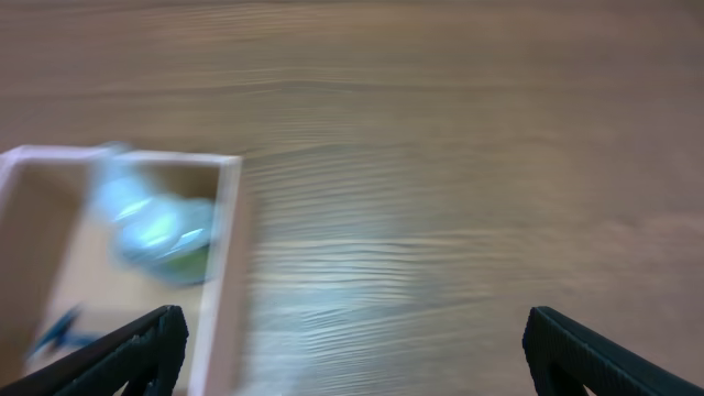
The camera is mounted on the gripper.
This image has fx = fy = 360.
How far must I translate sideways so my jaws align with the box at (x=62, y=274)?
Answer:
Left 28.9 centimeters
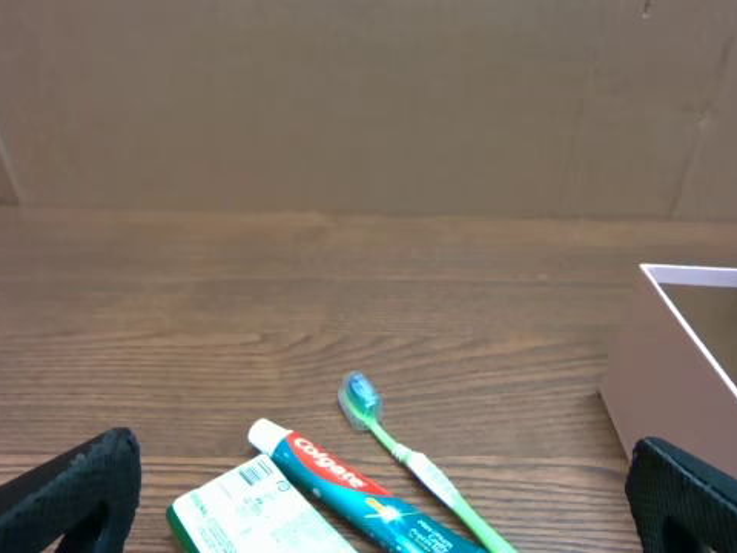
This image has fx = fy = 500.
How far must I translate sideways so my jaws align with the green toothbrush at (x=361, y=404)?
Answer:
Left 1.6 centimeters
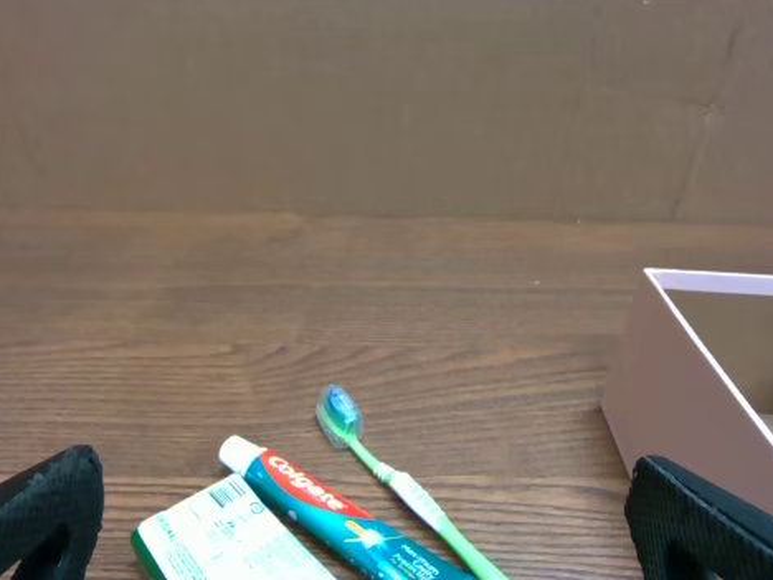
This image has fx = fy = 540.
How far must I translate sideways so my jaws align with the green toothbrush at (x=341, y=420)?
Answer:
Left 1.6 centimeters
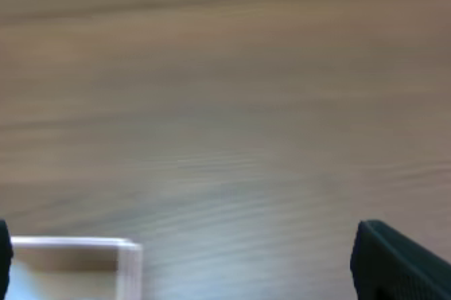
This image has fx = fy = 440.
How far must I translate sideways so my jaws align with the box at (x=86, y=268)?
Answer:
Left 7.8 centimeters
